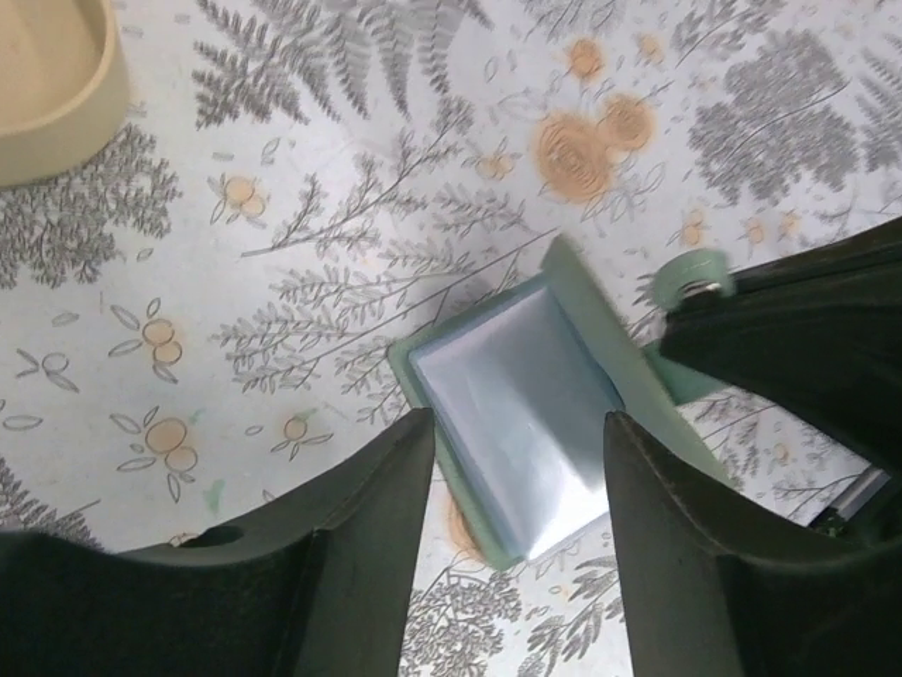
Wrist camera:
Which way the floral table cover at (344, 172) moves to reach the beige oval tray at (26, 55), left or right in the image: left.
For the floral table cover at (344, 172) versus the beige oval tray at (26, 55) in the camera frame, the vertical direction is down.
